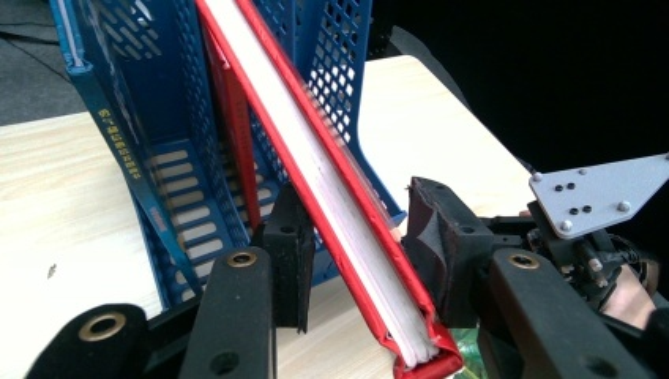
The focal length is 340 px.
Query: As seen in the photo, which lies farther from the camera: the spot at <139, 292> or the spot at <311, 56>? Answer in a sentence.
Result: The more distant is the spot at <311, 56>.
Query: Work out how far the spot at <27, 234> is from the camera's viewpoint. Tell me briefly.
Result: About 36 cm.
Query: Need depth of the spot at <638, 199> from the camera. Tell me briefly.
Result: 19 cm, roughly.
Query: For the spot at <295, 229> and the spot at <526, 138>, whose distance to the camera is larger? Answer in a sentence.
Result: The spot at <526, 138> is further away.
